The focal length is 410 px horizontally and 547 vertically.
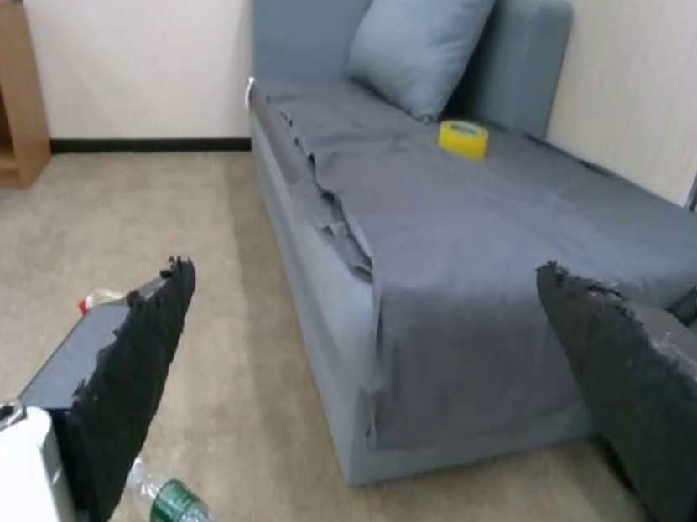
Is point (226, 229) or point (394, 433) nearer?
point (394, 433)

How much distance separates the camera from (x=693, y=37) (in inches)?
35.30

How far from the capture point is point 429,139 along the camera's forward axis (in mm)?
1067

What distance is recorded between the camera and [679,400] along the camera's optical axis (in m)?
0.077

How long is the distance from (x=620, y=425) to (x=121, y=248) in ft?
4.235

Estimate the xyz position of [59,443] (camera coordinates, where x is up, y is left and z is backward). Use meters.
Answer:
(-0.023, 0.049, -0.066)

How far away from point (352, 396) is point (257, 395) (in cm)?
27.9

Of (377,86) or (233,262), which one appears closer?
(233,262)

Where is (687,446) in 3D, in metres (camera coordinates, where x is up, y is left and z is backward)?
(-0.025, -0.061, -0.075)

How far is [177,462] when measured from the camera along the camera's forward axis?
2.235 feet

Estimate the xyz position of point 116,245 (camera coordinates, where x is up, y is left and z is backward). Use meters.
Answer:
(0.036, 0.688, -1.169)

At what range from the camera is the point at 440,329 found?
1.753 ft

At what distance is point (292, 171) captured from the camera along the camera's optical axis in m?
0.854

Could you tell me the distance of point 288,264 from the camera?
102.8cm

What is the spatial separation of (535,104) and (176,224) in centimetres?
113.3

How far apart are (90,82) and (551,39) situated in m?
1.672

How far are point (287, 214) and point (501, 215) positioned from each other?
43.1cm

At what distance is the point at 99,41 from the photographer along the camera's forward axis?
157.7 centimetres

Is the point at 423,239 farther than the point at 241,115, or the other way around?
the point at 241,115

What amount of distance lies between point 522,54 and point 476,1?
0.554 feet

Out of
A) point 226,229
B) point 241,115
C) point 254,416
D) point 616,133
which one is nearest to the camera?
point 254,416

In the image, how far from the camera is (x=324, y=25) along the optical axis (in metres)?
1.675

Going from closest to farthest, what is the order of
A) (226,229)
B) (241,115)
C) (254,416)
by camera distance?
(254,416)
(226,229)
(241,115)
